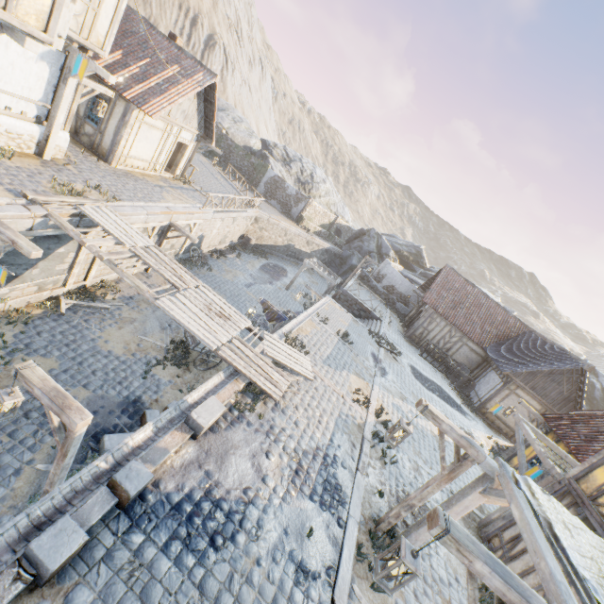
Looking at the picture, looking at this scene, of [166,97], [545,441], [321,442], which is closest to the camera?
[321,442]

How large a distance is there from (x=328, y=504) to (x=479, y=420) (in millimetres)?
15396

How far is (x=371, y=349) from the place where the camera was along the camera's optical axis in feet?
52.9

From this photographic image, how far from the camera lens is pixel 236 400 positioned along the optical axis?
23.7 ft

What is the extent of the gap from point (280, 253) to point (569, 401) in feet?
82.5

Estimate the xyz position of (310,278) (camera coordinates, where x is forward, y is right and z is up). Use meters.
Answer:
(32.41, 0.86, 2.48)

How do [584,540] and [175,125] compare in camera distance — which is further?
[175,125]

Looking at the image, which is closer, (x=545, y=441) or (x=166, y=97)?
(x=545, y=441)

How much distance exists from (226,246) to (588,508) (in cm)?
2361

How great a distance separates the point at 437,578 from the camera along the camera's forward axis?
6.71 metres

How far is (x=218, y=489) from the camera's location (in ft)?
17.4

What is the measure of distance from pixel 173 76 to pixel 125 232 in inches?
366

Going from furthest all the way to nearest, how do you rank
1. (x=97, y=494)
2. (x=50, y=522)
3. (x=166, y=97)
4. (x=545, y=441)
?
(x=166, y=97) → (x=545, y=441) → (x=97, y=494) → (x=50, y=522)

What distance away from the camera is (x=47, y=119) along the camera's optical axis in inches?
410

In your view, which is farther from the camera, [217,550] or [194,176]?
[194,176]

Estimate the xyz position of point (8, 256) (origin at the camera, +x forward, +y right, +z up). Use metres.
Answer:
(8.06, -7.85, 1.22)

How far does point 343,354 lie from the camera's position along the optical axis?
13266 mm

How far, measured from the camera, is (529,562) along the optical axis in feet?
24.1

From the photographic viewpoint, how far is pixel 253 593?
4418 mm

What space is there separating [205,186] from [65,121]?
11.2m

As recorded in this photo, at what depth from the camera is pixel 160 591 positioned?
12.6ft

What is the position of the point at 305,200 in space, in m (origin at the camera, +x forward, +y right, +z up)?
(33.69, 0.37, 11.32)

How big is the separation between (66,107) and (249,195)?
67.0 feet
